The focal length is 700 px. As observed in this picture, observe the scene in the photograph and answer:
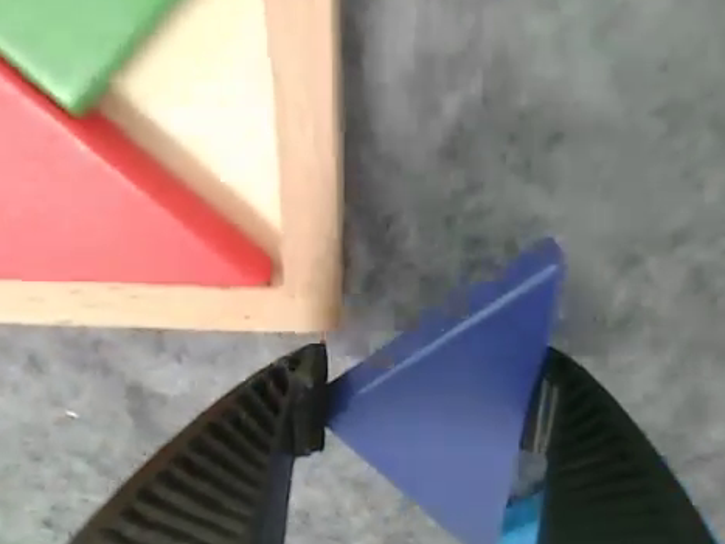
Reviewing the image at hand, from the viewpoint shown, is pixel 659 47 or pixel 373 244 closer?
pixel 659 47

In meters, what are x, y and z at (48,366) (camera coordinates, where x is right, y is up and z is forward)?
(-0.066, -0.020, 0.152)

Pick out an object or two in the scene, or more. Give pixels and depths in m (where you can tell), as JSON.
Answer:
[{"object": "square wooden tray", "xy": [305, 117], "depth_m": 0.115}, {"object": "red triangle", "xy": [24, 195], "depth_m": 0.124}, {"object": "grey carpet", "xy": [643, 87], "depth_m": 0.114}, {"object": "blue triangle", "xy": [464, 398]}]

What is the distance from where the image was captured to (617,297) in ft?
0.443

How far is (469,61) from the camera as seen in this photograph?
11.4 centimetres

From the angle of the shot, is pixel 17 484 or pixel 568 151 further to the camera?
pixel 17 484

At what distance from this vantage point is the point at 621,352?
0.141 metres

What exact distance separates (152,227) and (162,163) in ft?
0.038

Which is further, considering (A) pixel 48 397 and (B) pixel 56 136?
(A) pixel 48 397

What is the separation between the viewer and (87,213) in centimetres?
12.5

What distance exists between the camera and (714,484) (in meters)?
0.158

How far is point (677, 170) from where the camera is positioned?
0.121 metres

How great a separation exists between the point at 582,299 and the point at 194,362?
0.080 m

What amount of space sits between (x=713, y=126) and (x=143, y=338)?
11.5 cm

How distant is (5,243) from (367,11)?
7.6 cm

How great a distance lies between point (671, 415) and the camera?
0.486 ft

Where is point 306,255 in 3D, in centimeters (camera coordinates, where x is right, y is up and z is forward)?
(-1.0, 0.3, 12.5)

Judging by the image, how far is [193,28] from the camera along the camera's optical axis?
11.4cm
